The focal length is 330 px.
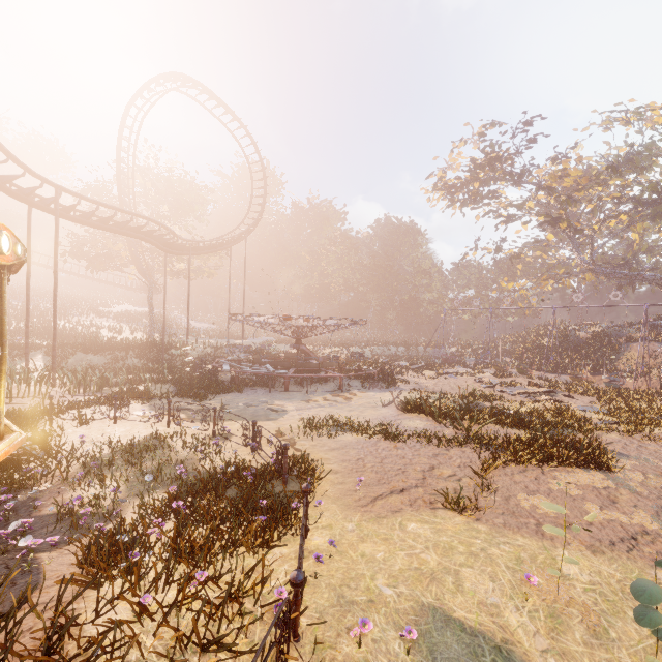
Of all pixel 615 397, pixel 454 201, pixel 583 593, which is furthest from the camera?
pixel 454 201

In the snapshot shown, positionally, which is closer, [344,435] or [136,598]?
[136,598]

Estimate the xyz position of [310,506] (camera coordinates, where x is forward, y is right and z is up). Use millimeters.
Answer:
(6719, -409, -3559)

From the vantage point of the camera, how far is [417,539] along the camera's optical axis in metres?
5.74

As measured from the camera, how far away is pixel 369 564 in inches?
200

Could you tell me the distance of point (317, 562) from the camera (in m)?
4.62

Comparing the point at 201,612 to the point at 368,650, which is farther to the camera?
the point at 368,650

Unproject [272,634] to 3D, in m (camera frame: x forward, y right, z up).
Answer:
(3.62, -0.64, -3.32)

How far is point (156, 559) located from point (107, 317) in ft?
148

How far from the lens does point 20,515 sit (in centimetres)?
675

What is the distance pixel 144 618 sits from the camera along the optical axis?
3.50 meters

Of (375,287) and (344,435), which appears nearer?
(344,435)

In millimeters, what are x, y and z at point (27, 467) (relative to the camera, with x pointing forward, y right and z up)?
(8461, -7760, -3477)

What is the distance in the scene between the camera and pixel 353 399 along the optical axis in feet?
55.3

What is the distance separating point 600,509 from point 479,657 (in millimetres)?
5144

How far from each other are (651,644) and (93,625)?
6557 mm

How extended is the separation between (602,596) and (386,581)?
315 centimetres

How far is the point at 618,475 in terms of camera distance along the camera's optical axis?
8633 millimetres

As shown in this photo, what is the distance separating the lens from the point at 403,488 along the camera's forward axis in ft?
24.7

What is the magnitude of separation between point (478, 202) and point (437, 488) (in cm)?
3842

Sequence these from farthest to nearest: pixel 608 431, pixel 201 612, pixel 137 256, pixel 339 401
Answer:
pixel 137 256
pixel 339 401
pixel 608 431
pixel 201 612

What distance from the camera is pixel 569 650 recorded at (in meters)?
4.01

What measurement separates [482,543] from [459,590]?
1.31 metres
